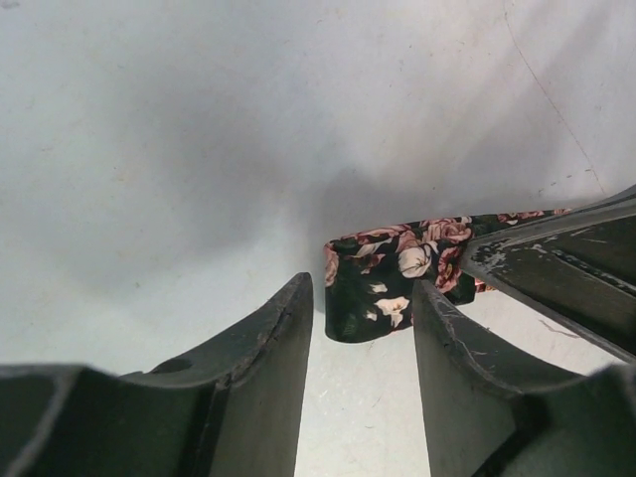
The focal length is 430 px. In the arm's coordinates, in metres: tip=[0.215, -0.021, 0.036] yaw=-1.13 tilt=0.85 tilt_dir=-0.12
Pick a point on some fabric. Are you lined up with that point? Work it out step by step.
Fabric: pixel (391, 255)
Going straight down, the gripper lands at: (346, 283)
Error right in the image ≈ 0.019 m
Error up in the image ≈ 0.008 m
Image right, in the arm's axes = (cos(yaw), sin(yaw)) = (cos(-1.13), sin(-1.13)) = (0.427, -0.904)
Image up, in the arm's axes = (-sin(yaw), cos(yaw)) = (0.904, 0.427)
Move = error right · image right + error up · image up = 0.019 · (0.427, -0.904) + 0.008 · (0.904, 0.427) = (0.015, -0.014) m
Target = tip + move = (0.215, -0.021) + (0.015, -0.014) = (0.230, -0.035) m
Length of the move = √(0.015² + (-0.014)²) = 0.021 m
Lined up (within 0.02 m)? 0.021 ≥ 0.02, so no
